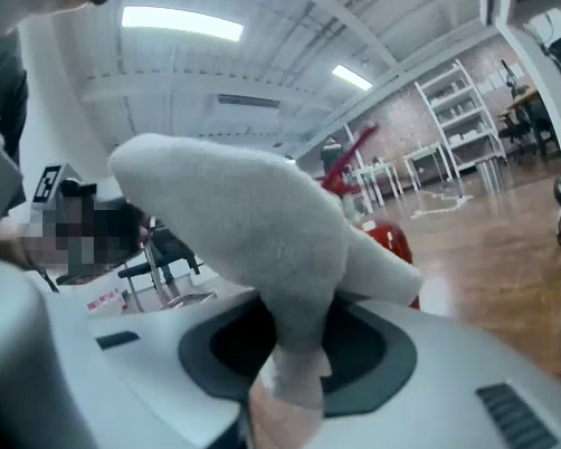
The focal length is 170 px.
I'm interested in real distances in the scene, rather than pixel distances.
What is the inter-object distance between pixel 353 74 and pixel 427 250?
3123 mm

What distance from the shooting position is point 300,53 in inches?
79.57

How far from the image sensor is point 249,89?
2.46 meters

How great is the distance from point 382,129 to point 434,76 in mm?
1778

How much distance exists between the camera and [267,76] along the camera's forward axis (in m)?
2.46

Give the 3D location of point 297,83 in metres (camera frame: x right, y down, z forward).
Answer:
(0.289, -2.948, 2.812)

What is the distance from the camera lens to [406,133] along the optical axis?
2.93 meters

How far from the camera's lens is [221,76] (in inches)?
85.59

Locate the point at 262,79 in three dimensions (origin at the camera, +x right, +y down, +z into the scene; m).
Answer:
(-0.427, -2.685, 2.517)

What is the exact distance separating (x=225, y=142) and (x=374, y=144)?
409.0 centimetres

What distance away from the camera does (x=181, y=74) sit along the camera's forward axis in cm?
184.5

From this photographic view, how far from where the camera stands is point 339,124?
13.866ft

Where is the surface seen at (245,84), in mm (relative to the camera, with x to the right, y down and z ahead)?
(-700, -2445, 2400)

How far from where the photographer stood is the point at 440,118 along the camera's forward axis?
7.161ft

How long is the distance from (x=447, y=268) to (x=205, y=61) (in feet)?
11.43

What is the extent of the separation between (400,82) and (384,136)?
1.42 meters

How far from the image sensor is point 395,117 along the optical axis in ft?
9.81
